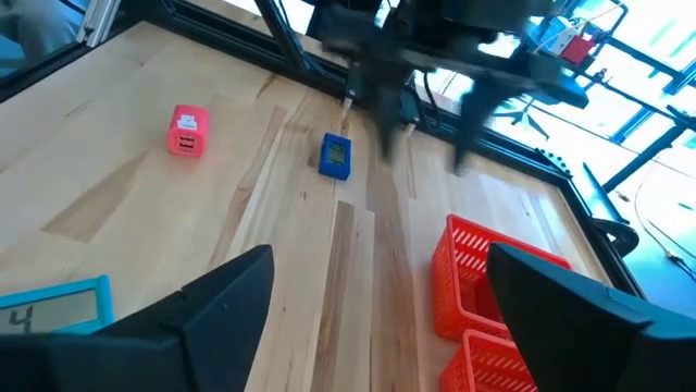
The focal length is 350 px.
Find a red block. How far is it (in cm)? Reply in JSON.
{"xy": [187, 136], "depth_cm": 33.6}
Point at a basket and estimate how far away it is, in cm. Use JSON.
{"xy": [486, 368], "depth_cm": 28.6}
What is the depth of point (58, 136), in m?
0.310
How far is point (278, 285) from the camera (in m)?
0.295
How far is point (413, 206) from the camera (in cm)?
44.1
